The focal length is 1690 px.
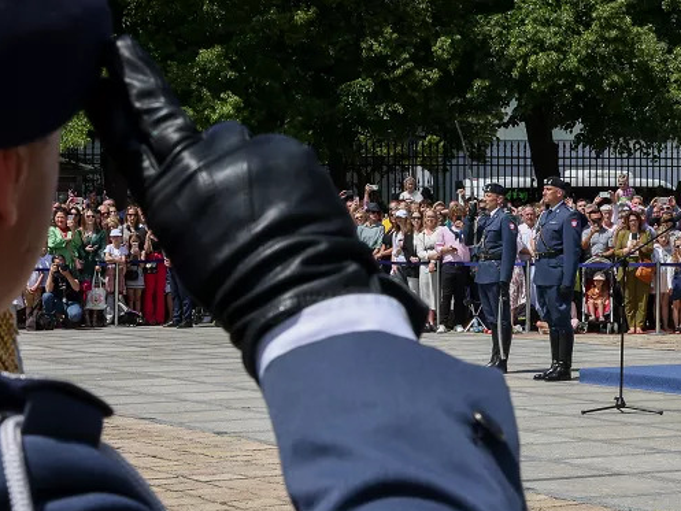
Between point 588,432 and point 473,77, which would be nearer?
point 588,432

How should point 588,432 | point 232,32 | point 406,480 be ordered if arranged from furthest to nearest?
point 232,32 > point 588,432 > point 406,480

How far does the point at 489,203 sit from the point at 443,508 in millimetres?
17879

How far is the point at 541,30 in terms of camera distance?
1358 inches

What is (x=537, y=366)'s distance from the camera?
17.9 m

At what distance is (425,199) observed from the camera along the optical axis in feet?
93.2

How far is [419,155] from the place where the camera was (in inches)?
1398

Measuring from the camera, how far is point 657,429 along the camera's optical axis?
40.3ft

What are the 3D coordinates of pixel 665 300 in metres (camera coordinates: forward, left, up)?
(23.54, -4.56, -0.63)

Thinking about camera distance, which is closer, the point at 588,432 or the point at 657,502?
the point at 657,502

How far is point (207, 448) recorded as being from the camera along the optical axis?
1090cm

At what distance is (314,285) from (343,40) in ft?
108

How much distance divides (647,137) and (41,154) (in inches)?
1422

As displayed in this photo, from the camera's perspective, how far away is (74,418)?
1094mm

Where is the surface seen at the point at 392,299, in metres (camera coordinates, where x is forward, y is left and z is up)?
(1.18, -0.04, -0.03)

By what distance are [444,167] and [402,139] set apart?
63.1 inches

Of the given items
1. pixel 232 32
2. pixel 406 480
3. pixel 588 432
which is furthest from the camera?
pixel 232 32

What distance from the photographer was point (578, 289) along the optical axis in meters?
23.2

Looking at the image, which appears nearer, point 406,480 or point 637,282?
point 406,480

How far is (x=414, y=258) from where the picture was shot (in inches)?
947

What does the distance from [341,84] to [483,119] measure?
12.5 feet

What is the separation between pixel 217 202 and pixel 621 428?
11461mm

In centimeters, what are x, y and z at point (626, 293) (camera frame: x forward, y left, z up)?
(2335, -398, -53)
